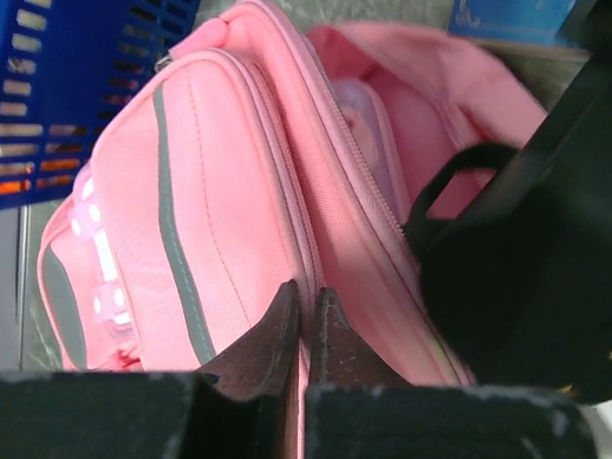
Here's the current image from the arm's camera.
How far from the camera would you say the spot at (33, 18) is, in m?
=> About 0.33 meters.
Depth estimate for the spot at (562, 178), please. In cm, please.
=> About 10 centimeters.
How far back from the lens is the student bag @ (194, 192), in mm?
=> About 182 millimeters.
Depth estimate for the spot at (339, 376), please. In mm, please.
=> About 77 millimeters.
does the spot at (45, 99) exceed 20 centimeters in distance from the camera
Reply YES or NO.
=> YES.
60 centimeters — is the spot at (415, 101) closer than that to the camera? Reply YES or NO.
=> YES.
